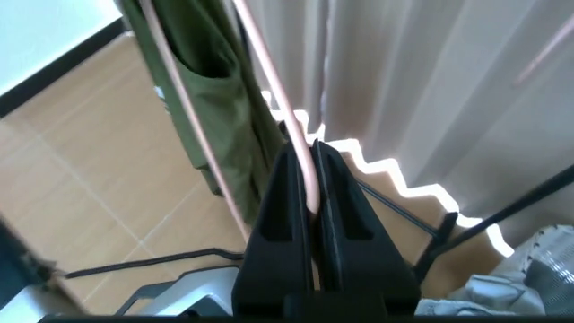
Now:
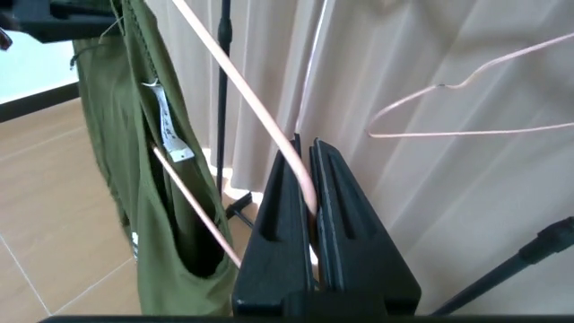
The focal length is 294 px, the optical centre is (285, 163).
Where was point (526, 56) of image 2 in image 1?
out of view
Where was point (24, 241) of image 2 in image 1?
[101, 188]
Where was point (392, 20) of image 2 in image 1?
out of view
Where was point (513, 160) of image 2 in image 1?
out of view
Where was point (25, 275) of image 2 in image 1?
[110, 215]
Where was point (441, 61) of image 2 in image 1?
out of view
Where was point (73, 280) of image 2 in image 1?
[148, 214]
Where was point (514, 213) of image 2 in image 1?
out of view
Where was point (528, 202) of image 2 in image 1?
out of view
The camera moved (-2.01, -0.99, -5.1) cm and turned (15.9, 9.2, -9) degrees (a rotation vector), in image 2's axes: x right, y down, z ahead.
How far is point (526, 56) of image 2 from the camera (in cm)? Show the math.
In image 1: out of view, so can't triangulate
Depth ≈ 50.4 cm
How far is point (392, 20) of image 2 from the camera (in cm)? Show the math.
In image 1: out of view, so can't triangulate
Depth ≈ 57.8 cm
